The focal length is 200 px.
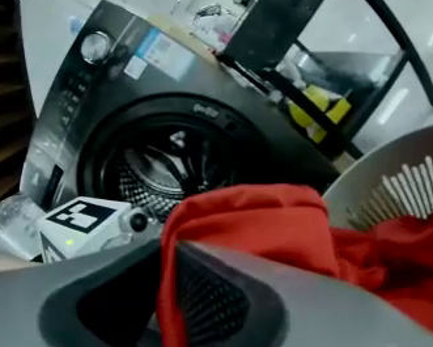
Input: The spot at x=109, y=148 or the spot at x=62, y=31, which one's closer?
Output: The spot at x=109, y=148
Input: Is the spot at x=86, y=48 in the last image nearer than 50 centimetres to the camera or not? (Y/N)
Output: Y
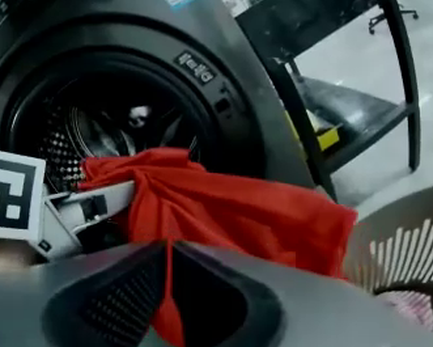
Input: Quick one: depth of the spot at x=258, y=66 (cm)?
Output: 26.2 centimetres
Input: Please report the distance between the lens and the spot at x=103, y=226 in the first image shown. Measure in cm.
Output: 14.0 centimetres
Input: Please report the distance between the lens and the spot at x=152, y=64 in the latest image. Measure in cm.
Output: 22.6 centimetres
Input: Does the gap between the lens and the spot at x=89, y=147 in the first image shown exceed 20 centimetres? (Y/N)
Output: Y
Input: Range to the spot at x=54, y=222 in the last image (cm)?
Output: 12.0 centimetres
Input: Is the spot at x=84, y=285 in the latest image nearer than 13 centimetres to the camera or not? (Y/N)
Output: Y
